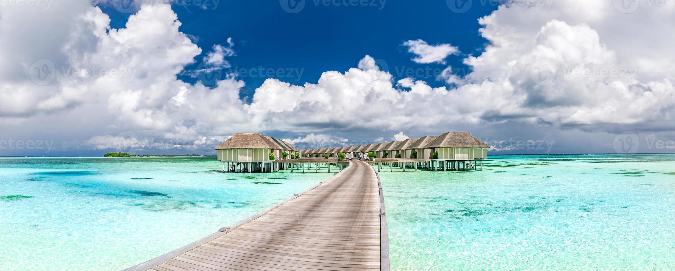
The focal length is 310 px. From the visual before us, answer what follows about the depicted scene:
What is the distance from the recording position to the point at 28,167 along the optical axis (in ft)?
169

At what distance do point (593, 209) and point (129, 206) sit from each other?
18.9 metres

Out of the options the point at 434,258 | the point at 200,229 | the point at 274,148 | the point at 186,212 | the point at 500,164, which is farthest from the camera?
the point at 500,164

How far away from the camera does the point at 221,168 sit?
1848 inches

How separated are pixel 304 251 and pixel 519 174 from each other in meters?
31.1

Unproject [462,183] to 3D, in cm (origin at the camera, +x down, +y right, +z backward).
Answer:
(340, 893, -2205)

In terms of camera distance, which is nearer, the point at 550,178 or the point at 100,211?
the point at 100,211

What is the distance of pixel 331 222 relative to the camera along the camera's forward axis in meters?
7.84

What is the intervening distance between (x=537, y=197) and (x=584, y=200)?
1.82m

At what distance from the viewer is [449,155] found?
3494 cm

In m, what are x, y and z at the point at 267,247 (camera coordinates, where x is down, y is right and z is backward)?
(2.12, -1.33, -5.89)

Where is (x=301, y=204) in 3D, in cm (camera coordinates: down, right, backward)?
(226, -116, -1012)

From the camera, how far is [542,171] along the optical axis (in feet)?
117

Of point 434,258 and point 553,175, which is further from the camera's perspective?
point 553,175

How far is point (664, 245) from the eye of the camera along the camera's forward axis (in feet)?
25.1

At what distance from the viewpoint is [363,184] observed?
1588 cm

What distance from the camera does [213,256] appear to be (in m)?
5.37

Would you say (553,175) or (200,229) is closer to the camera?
(200,229)

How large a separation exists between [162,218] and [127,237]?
2.36 meters

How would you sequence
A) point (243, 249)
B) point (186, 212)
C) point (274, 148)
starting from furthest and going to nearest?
point (274, 148), point (186, 212), point (243, 249)

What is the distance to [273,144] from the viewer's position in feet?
124

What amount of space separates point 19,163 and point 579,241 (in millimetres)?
106359

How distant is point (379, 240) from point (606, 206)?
12.2 meters
